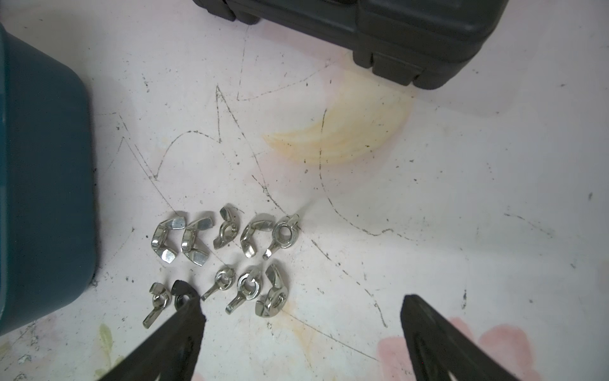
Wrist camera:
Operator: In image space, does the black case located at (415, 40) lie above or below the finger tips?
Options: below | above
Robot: above
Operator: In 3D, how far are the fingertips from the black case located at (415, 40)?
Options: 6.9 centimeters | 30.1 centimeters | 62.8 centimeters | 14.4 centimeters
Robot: 14.4 centimeters
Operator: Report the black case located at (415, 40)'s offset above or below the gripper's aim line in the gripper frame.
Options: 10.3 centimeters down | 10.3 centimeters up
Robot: 10.3 centimeters up
